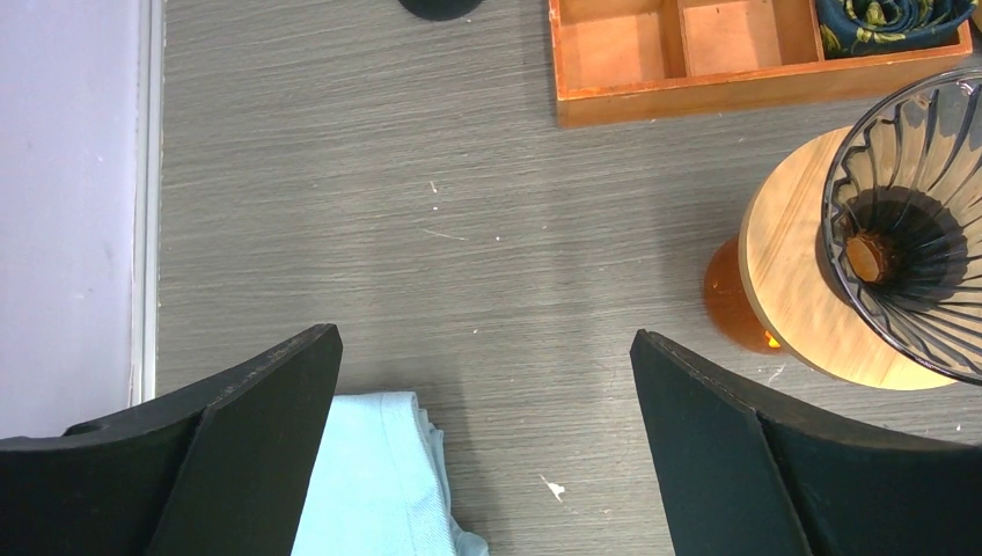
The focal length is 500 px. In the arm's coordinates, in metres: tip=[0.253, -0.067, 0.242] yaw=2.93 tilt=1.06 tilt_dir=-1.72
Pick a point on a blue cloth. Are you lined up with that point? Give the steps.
Blue cloth: pixel (376, 506)
Spot straight below the gripper: (523, 361)
Offset right in the picture: about -0.092 m
Offset up in the picture: about -0.092 m
Picture right, in the arm's axes = (cos(yaw), sin(yaw)) = (cos(2.93), sin(2.93)) = (-0.978, 0.210)
Picture up, in the arm's axes = (-sin(yaw), cos(yaw)) = (-0.210, -0.978)
Move = offset right * picture right + offset up * picture up = -0.092 * (-0.978, 0.210) + (-0.092) * (-0.210, -0.978) = (0.109, 0.071) m
Goal = tip + move = (0.253, -0.067) + (0.109, 0.071) = (0.362, 0.004) m
Distance to move = sqrt(0.109^2 + 0.071^2) = 0.130 m
Lined up (within 0.02 m)? 0.130 >= 0.02, so no
